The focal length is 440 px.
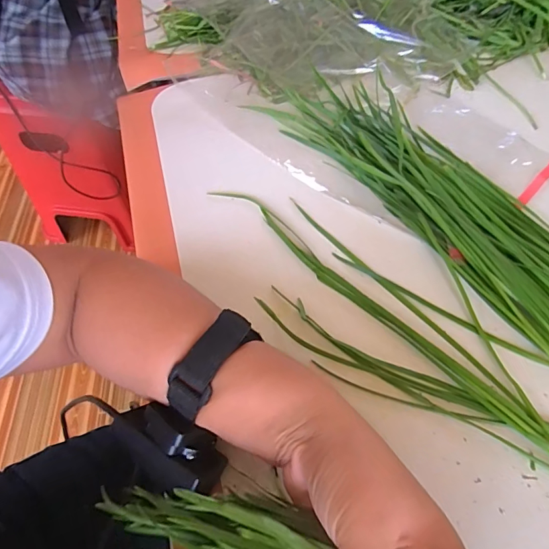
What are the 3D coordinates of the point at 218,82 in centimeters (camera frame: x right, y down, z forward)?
(-6.5, -22.3, 51.1)

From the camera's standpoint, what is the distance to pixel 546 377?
301mm

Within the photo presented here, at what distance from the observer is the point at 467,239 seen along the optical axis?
0.35 m

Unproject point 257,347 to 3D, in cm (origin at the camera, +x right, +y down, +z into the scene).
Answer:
(-1.0, 4.4, 26.2)

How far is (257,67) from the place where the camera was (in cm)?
51.4

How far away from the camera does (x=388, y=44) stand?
0.51 m

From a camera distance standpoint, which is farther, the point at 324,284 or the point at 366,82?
the point at 366,82

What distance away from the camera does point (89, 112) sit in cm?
97.0

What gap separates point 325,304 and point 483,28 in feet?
1.38

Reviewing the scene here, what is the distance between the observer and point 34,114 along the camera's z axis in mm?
997

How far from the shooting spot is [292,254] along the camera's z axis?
37.4 centimetres

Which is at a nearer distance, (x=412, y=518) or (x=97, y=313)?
(x=412, y=518)

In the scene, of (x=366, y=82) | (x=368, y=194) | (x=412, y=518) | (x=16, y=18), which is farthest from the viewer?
(x=16, y=18)

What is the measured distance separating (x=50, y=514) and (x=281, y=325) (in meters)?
0.26

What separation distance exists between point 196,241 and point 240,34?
29.1 cm

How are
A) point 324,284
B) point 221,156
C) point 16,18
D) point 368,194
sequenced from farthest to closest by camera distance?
point 16,18
point 221,156
point 368,194
point 324,284

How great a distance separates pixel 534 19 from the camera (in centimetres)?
51.9

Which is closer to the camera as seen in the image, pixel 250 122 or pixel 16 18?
pixel 250 122

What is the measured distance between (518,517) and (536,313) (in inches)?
5.57

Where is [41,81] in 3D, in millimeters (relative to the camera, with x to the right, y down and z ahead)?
(-469, -389, 897)

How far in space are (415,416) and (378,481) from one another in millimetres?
110

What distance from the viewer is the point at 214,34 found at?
0.55m

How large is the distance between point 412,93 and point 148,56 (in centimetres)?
33.2
